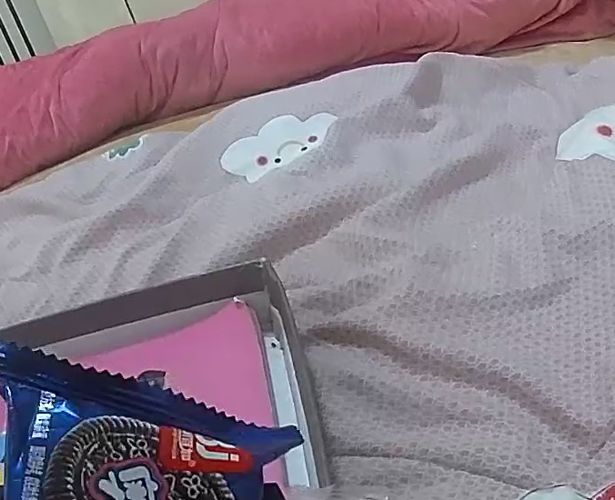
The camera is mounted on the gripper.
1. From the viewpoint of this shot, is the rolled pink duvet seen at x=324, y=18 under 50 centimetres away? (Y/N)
N
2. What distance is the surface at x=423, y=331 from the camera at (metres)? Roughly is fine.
Close to 0.25 metres.
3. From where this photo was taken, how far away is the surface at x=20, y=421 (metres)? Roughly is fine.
About 0.10 metres.
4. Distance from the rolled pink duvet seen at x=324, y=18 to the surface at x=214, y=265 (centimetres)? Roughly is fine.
roughly 47 centimetres
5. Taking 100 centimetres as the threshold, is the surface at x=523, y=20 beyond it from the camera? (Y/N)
N
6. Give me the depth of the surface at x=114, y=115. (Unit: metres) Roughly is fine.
0.68 metres, roughly.
